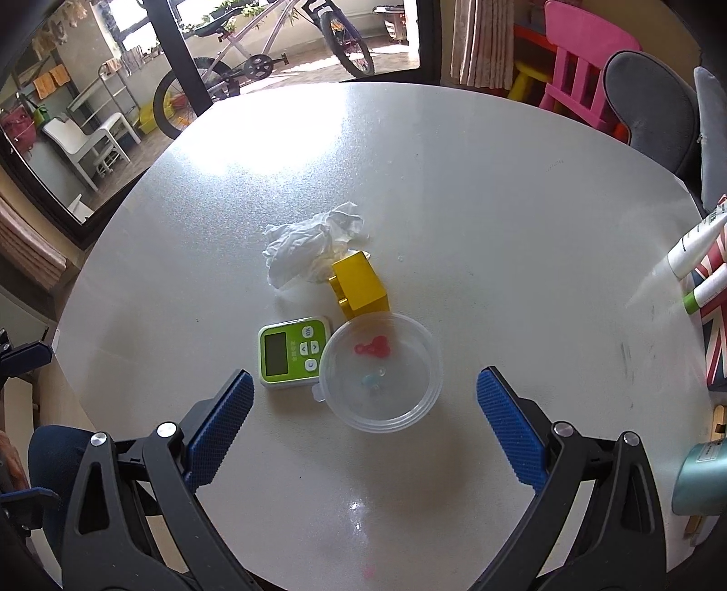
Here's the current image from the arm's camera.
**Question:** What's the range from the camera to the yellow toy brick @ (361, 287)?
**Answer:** Roughly 0.142 meters.

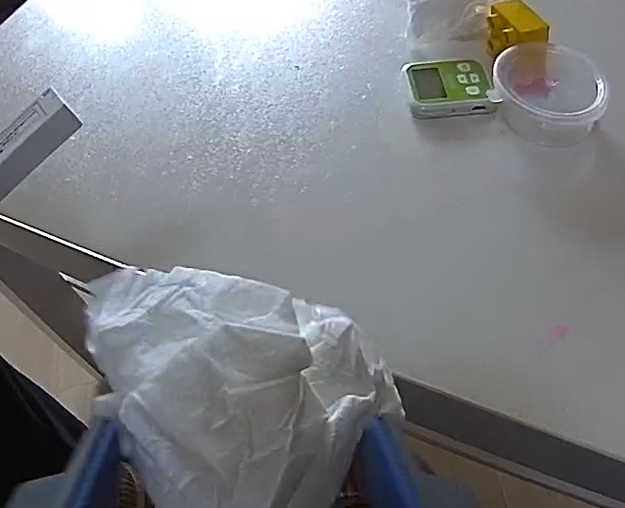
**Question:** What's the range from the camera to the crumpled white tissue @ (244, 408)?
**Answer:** Roughly 0.114 meters.

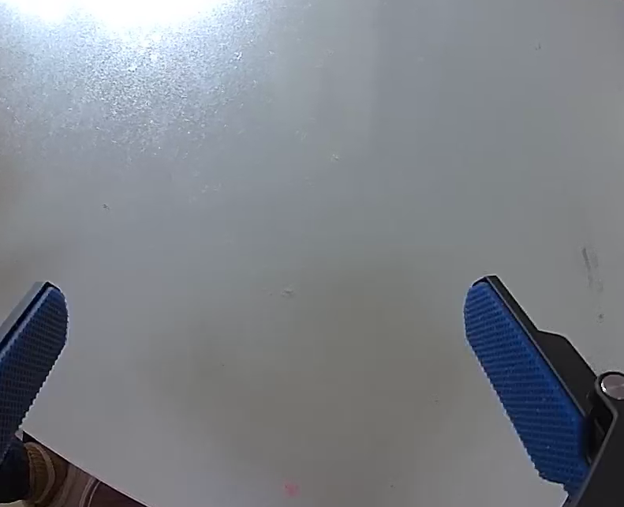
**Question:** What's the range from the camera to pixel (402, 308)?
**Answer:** Roughly 0.268 meters.

